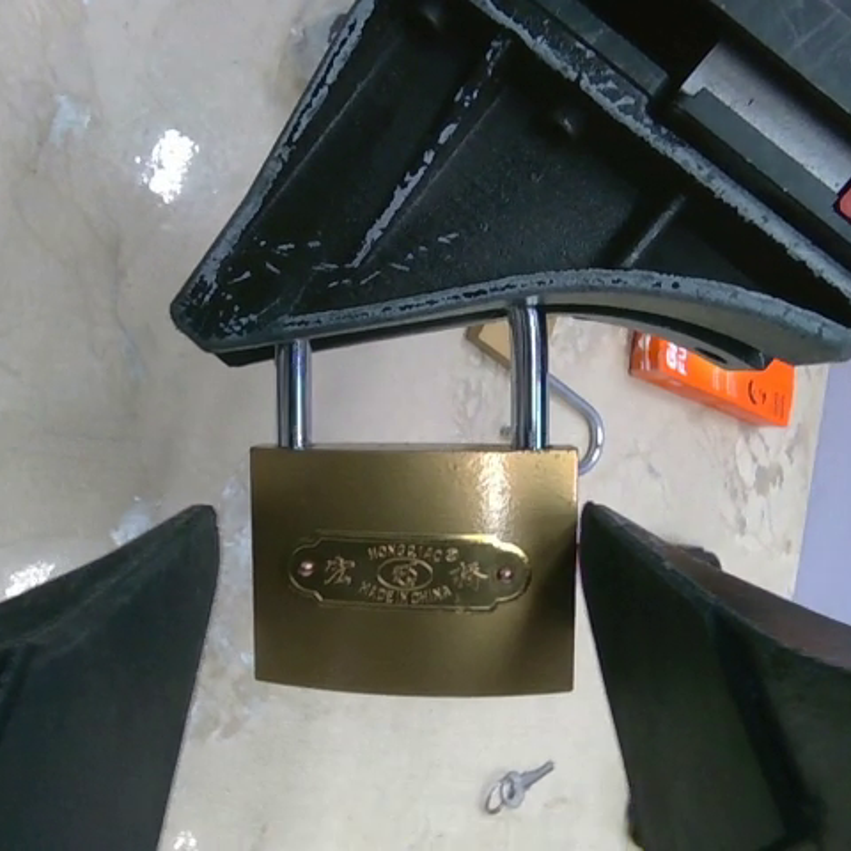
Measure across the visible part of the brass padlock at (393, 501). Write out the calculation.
Physical span ~ 6.5 cm
Edges: (252, 501), (577, 501)
Span in the image = 577 - 252 = 325 px
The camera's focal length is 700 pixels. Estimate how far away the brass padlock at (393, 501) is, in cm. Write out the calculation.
Depth = focal length * physical span / span in the image = 700 * 6.5 / 325 = 14.0 cm
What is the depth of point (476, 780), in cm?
39.0
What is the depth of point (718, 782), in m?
0.082
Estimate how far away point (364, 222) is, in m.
0.129
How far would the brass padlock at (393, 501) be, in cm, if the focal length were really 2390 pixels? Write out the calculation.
Depth = focal length * physical span / span in the image = 2390 * 6.5 / 325 = 47.8 cm
